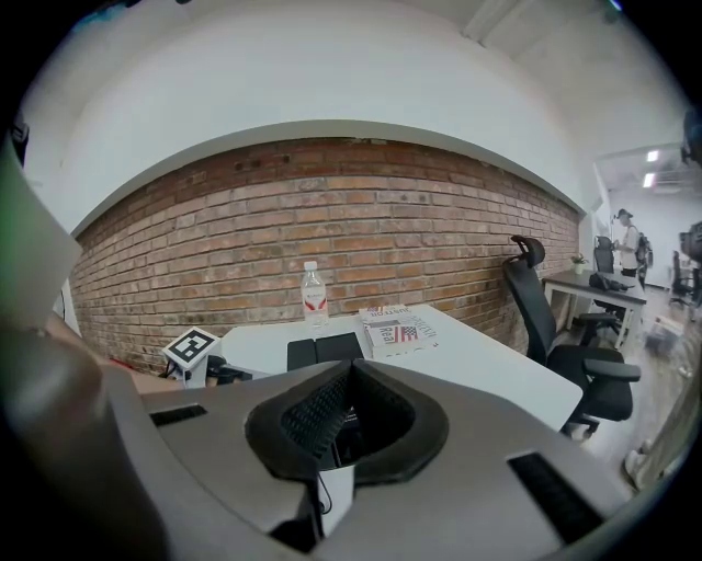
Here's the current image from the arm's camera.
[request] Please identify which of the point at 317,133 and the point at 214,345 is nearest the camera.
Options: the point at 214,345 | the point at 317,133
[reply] the point at 214,345
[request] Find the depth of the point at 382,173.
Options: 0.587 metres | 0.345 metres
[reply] 0.587 metres
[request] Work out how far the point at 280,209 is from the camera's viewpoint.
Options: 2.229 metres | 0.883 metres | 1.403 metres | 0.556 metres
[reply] 0.556 metres
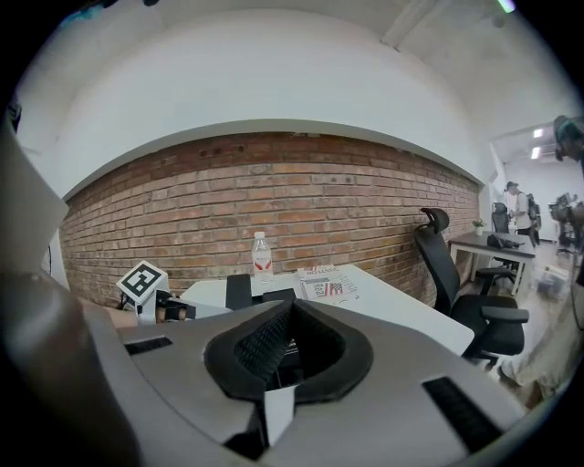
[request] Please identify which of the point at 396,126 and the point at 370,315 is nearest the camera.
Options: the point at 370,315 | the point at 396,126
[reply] the point at 370,315
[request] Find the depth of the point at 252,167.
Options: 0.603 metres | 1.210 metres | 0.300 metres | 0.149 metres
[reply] 0.603 metres
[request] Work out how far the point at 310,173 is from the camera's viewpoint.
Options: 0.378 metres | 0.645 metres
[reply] 0.645 metres
